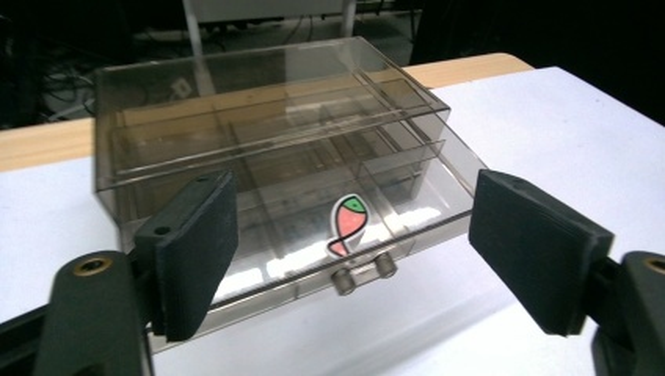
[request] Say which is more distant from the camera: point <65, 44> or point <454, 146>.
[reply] Point <65, 44>.
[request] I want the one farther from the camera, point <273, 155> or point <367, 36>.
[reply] Point <367, 36>.
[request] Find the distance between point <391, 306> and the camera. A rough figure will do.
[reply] 0.25m.
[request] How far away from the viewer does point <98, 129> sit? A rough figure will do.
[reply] 0.20m.
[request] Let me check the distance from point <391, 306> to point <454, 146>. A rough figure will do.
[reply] 0.13m.
